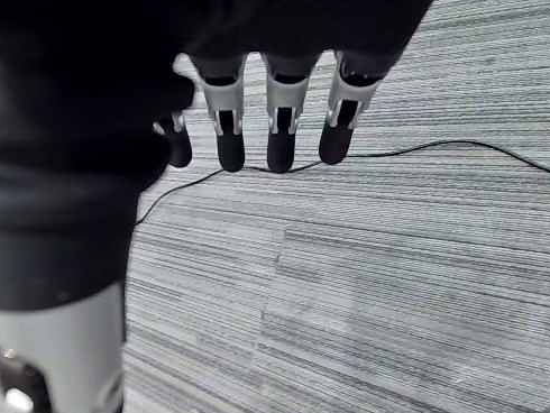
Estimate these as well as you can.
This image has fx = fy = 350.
1. what's the real distance pixel (432,401) to pixel (289,263)
(Unit: m)
approx 0.29 m
2. In this image, is pixel (264,331) over 1 m away from the camera?
No
3. Along the viewing direction, how far away is pixel (29,409)? (Unit: m)
0.07 m.
